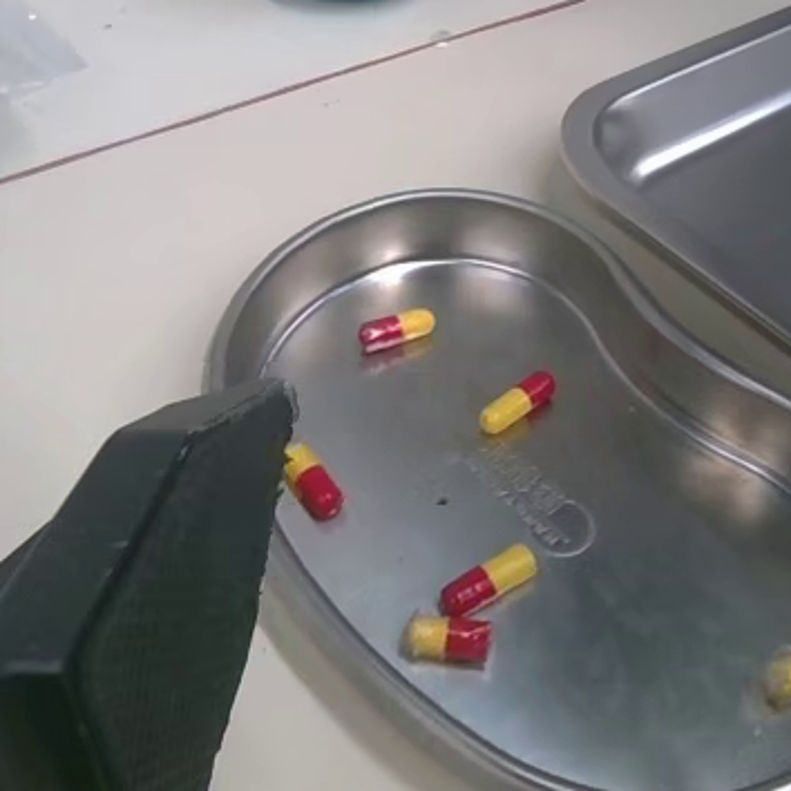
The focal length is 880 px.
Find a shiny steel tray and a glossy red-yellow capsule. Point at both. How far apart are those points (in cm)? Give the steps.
Shiny steel tray: pixel (707, 528), depth ≈ 20.0 cm
Glossy red-yellow capsule: pixel (508, 570), depth ≈ 18.6 cm
Gap in the image plane ≈ 4.5 cm
Depth gap = 20.0 − 18.6 = 1.4 cm
Distance = √(gap in the image plane² + depth gap²) = √(4.5² + 1.4²) = 4.7 cm
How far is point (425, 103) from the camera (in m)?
0.315
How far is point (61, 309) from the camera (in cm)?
23.4
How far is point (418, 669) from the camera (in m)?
0.172
